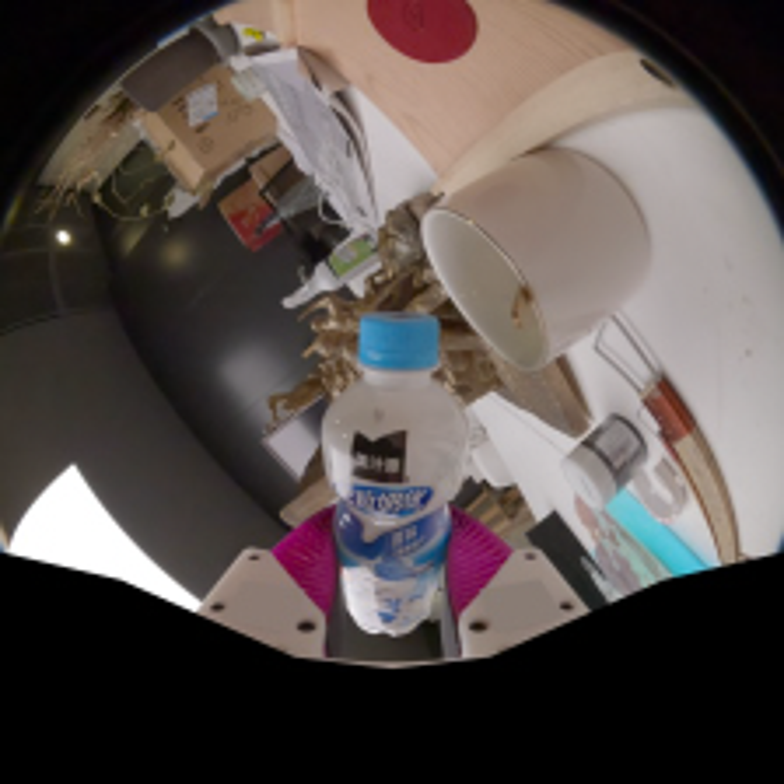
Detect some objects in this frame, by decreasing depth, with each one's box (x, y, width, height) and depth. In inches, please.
driftwood piece: [270, 374, 56, 53]; 21.7 in
driftwood piece: [298, 448, 28, 42]; 18.4 in
driftwood piece: [280, 476, 56, 52]; 15.7 in
driftwood piece: [301, 329, 56, 31]; 12.4 in
driftwood piece: [406, 284, 42, 31]; 10.3 in
driftwood piece: [378, 203, 49, 73]; 9.7 in
white mug: [424, 150, 227, 221]; 3.2 in

